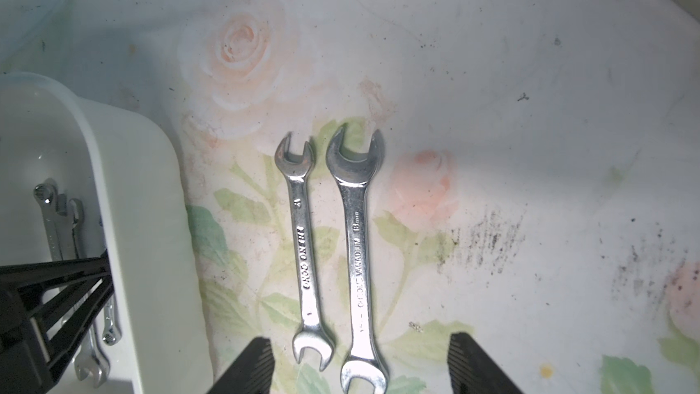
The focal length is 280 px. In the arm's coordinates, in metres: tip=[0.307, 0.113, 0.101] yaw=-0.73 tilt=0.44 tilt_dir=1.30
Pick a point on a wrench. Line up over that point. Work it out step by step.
Wrench: at (353, 173)
Where the gripper would land: (382, 258)
Error right in the picture ≈ -0.018 m
Error up in the picture ≈ 0.053 m
Picture right, in the arm's axes = (cos(yaw), sin(yaw)) = (cos(-0.73), sin(-0.73)) = (0.745, -0.667)
Picture up, in the arm's axes = (-sin(yaw), cos(yaw)) = (0.667, 0.745)
Move = error right × picture right + error up × picture up = -0.018 × (0.745, -0.667) + 0.053 × (0.667, 0.745) = (0.022, 0.051) m
New position = tip + move = (0.307, 0.113) + (0.022, 0.051) = (0.329, 0.164) m
Length of the move = √(0.022² + 0.051²) = 0.056 m
Lined up already (within 0.02 m)? 0.056 ≥ 0.02, so no
